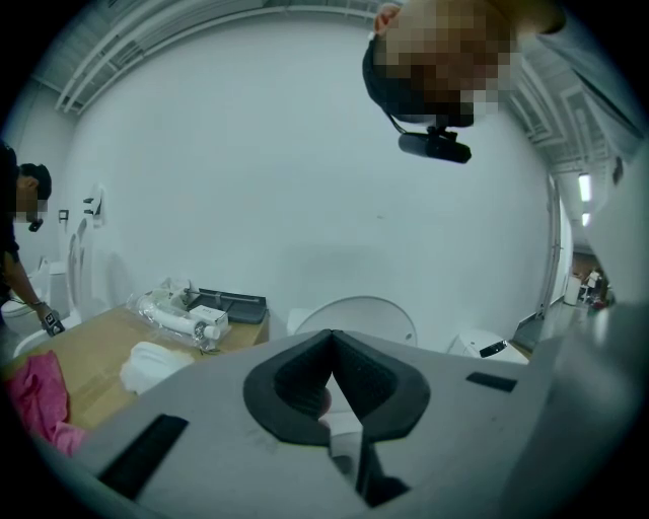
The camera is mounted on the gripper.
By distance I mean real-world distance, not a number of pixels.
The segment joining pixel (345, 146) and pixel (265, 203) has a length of 356 millimetres.
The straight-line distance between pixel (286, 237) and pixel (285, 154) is 298 millimetres.
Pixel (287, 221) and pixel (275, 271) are 176 millimetres apart.
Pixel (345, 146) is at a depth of 488 millimetres.
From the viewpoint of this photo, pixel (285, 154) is 472 millimetres away.
